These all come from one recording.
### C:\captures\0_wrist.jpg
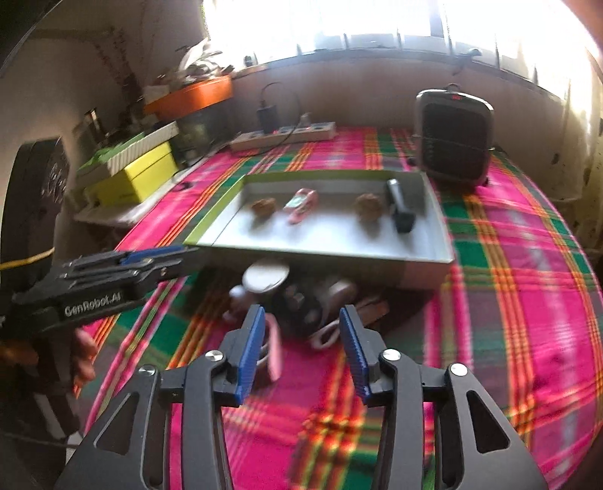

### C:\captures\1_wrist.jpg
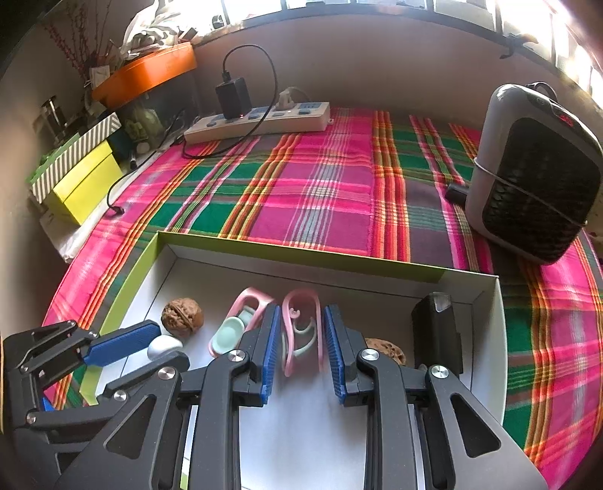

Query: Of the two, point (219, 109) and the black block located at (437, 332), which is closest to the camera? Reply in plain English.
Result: Of the two, point (219, 109) and the black block located at (437, 332), the one nearest the camera is the black block located at (437, 332).
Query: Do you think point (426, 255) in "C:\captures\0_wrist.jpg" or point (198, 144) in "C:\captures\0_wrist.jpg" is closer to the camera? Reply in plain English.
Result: In the comparison between point (426, 255) in "C:\captures\0_wrist.jpg" and point (198, 144) in "C:\captures\0_wrist.jpg", the closer to the camera is point (426, 255) in "C:\captures\0_wrist.jpg".
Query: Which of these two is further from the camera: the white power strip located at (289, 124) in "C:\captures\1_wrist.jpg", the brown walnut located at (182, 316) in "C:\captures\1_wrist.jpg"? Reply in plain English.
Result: Between the brown walnut located at (182, 316) in "C:\captures\1_wrist.jpg" and the white power strip located at (289, 124) in "C:\captures\1_wrist.jpg", the one that lies farther from the camera is the white power strip.
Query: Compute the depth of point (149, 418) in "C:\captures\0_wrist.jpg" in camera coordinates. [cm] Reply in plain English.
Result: The depth at point (149, 418) in "C:\captures\0_wrist.jpg" is 4.3 cm.
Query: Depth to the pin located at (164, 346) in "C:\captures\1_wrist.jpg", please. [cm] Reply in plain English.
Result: The camera sees the pin located at (164, 346) in "C:\captures\1_wrist.jpg" at a depth of 11.5 cm.
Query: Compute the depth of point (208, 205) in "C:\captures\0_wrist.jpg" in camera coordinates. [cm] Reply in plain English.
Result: Measured from the camera, point (208, 205) in "C:\captures\0_wrist.jpg" is 34.3 cm away.
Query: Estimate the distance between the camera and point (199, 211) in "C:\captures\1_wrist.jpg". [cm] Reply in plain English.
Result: Point (199, 211) in "C:\captures\1_wrist.jpg" is at a depth of 22.4 cm.
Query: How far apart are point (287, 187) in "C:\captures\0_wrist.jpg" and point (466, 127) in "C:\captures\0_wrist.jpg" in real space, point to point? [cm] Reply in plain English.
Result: The segment joining point (287, 187) in "C:\captures\0_wrist.jpg" and point (466, 127) in "C:\captures\0_wrist.jpg" has a length of 26.3 cm.
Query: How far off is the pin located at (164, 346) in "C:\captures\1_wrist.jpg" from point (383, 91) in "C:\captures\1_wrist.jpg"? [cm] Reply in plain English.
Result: Straight-line distance, point (383, 91) in "C:\captures\1_wrist.jpg" to the pin located at (164, 346) in "C:\captures\1_wrist.jpg": 48.0 cm.
